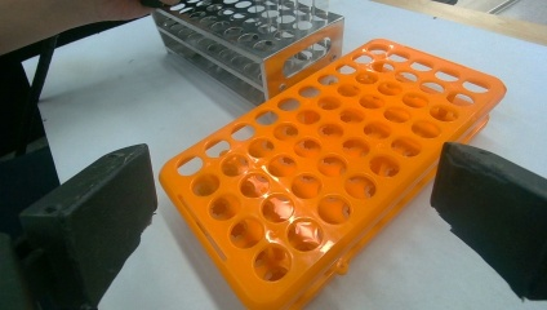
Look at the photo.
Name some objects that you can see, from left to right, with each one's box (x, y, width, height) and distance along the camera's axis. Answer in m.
1. metal test tube rack: [152, 0, 191, 105], 0.240 m
2. orange test tube rack: [160, 39, 346, 270], 0.168 m

